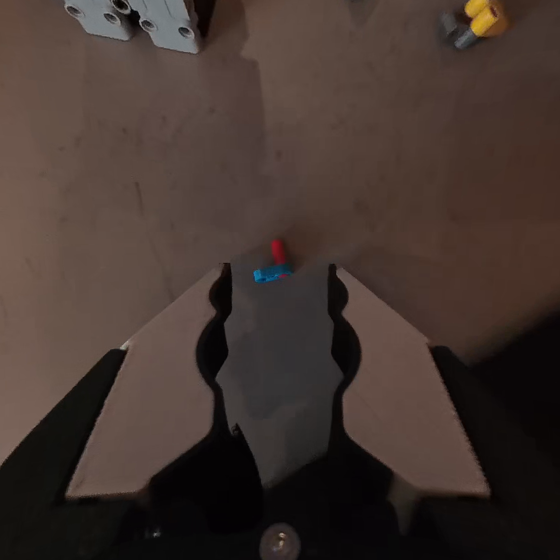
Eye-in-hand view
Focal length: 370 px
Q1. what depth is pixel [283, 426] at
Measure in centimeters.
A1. 15.1 cm

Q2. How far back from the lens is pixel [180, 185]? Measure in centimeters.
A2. 16.7 cm

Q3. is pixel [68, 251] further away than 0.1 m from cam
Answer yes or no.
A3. yes

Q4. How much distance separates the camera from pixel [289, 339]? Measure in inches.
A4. 6.1 in

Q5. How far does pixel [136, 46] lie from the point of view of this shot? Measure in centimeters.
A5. 17.8 cm

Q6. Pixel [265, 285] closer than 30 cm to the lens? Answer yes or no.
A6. yes

